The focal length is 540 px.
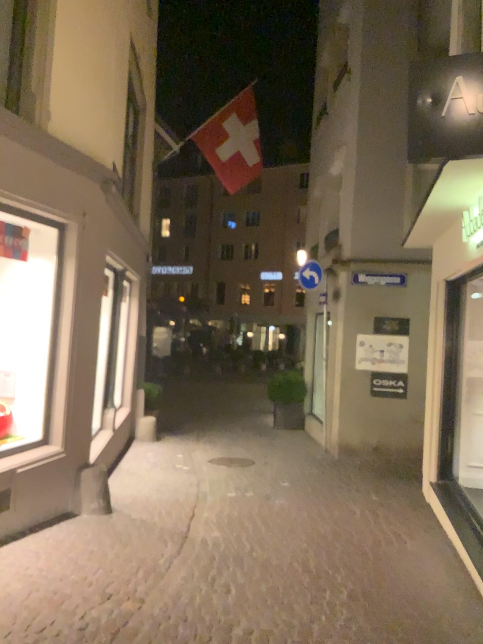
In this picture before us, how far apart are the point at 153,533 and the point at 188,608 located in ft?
4.60

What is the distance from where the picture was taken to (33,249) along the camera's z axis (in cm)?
462

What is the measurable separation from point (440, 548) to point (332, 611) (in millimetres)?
1608

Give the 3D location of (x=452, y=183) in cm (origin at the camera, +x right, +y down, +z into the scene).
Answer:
(148, -91, 378)

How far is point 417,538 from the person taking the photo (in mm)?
4828

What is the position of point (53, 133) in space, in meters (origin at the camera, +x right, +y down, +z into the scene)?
(-1.59, -1.53, 4.59)

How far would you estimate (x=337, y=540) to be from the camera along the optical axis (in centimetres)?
473

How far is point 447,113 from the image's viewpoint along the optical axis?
1912 millimetres

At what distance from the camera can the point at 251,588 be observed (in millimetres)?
3760

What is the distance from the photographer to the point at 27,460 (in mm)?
4488

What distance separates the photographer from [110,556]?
4.20 meters

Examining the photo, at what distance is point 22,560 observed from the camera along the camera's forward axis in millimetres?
3920

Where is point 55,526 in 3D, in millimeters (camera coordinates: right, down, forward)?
(-1599, 1820, 4691)

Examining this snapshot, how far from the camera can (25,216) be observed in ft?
14.4
